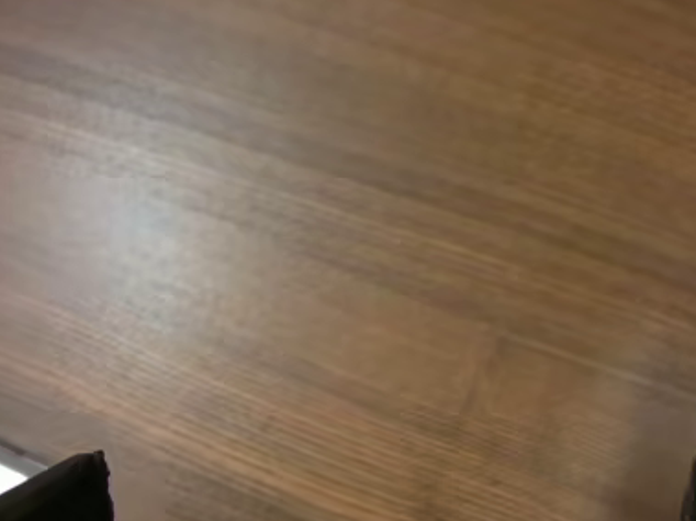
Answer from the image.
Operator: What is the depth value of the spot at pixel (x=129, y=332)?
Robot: Looks like 26 cm.
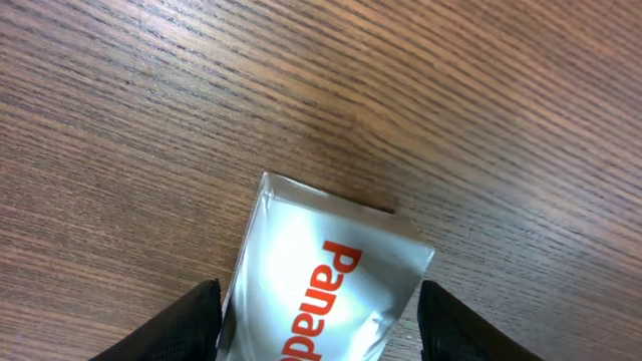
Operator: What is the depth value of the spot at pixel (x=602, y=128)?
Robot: Looks like 11 cm.
